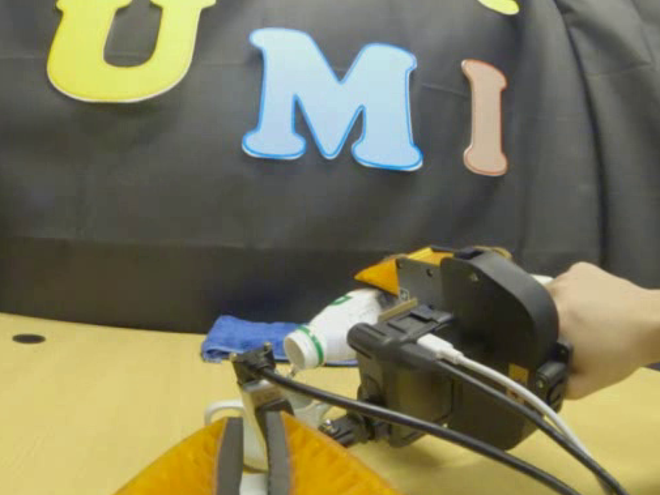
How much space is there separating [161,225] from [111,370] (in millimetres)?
325

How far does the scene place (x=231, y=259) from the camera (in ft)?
2.466

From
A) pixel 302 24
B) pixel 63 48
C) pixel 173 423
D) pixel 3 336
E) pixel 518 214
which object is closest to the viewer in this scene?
pixel 173 423

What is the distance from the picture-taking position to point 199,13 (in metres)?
0.705

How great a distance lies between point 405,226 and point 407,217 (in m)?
0.021

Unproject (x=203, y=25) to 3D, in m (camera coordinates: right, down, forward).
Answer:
(-0.234, -0.516, 0.710)

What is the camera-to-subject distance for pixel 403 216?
2.766 feet

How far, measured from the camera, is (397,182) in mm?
837

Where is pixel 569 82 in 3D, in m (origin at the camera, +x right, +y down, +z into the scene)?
(0.729, -0.522, 0.987)

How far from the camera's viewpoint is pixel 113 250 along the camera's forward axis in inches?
27.12

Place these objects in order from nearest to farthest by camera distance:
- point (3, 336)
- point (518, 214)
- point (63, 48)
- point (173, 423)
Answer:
1. point (173, 423)
2. point (3, 336)
3. point (63, 48)
4. point (518, 214)

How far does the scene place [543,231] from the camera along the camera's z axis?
0.959m

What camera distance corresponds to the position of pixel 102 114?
66.4 centimetres

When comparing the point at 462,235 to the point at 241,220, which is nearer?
the point at 241,220

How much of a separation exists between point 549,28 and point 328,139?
0.881 metres

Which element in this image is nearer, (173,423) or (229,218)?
(173,423)

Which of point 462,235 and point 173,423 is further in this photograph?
point 462,235

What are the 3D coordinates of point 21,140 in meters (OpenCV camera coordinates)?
(-0.579, -0.239, 0.615)

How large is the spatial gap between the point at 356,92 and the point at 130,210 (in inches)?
20.58

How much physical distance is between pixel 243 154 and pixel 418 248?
0.412m

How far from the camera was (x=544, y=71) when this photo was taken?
0.957 meters

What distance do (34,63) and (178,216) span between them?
1.597ft

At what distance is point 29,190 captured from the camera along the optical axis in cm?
62.8
